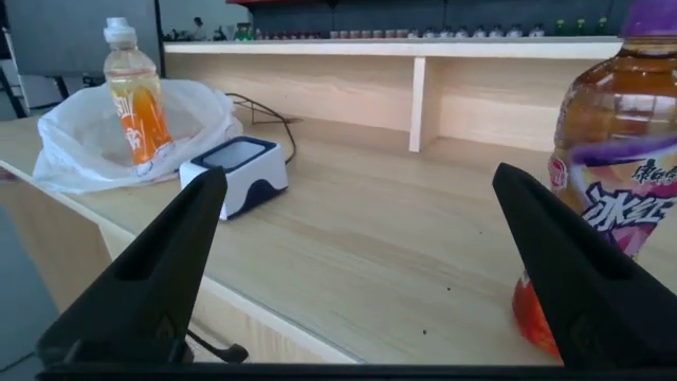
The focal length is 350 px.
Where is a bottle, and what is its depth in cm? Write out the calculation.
Pixel: (132, 79)
Endpoints: (113, 100), (160, 85)
Span in pixels = √((160 - 113)² + (100 - 85)²) = 49 px
True span ≈ 7.1 cm
Distance from the camera = focal length × true span / span in pixels = 350 × 7.1 / 49 = 50.7 cm
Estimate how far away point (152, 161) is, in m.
0.53
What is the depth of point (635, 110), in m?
0.16
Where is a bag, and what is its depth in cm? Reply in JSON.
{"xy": [83, 164], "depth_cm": 53.9}
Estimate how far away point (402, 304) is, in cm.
29.8
